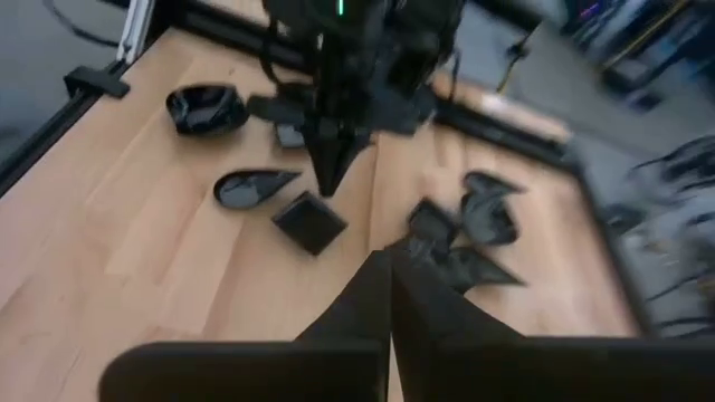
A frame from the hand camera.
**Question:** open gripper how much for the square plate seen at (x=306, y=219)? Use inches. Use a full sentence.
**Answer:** The real-world width of the square plate seen at (x=306, y=219) is close to 2.5 inches.

